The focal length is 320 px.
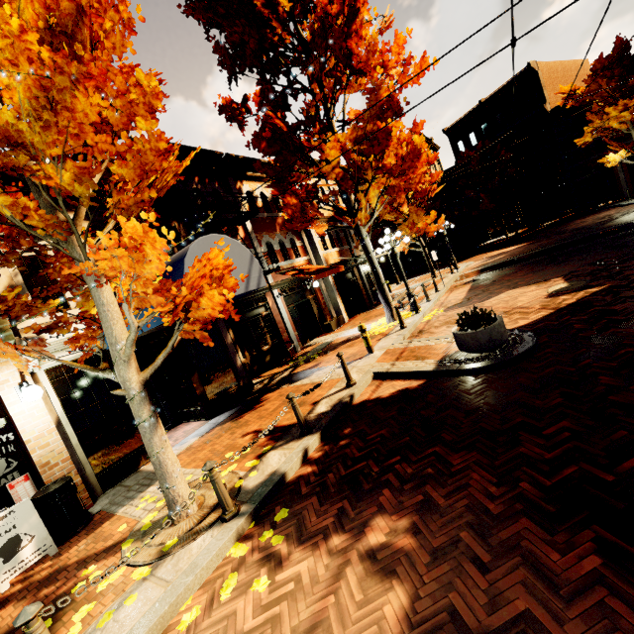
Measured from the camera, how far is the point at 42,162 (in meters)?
3.77

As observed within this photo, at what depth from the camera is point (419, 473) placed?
4.07 meters

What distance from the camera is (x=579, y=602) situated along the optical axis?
221 centimetres

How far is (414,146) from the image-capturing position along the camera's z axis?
1061 cm

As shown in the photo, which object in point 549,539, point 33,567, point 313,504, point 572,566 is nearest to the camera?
point 572,566

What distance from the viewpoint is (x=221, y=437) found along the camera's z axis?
7688 mm

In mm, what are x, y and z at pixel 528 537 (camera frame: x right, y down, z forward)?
(1846, 1924, 2768)

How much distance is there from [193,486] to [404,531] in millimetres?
4009

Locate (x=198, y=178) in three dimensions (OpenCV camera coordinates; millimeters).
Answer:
(-4802, -5606, 12859)

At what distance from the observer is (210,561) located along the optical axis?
3781 millimetres

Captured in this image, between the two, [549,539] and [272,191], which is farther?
[272,191]

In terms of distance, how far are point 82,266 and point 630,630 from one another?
547 cm

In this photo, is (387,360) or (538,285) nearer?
(387,360)

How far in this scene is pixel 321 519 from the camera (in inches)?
154

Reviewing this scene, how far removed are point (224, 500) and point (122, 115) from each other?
548cm

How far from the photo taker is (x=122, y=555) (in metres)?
4.50

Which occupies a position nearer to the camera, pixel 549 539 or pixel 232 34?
pixel 549 539

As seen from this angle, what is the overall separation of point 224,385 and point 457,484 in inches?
314

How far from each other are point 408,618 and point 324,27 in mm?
13186

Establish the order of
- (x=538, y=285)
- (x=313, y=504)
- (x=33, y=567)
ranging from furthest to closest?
(x=538, y=285), (x=33, y=567), (x=313, y=504)

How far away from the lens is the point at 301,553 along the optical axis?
3535 millimetres

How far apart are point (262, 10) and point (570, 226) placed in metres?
24.5

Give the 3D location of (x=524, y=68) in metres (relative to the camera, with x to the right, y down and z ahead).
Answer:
(19.43, -23.23, 29.67)
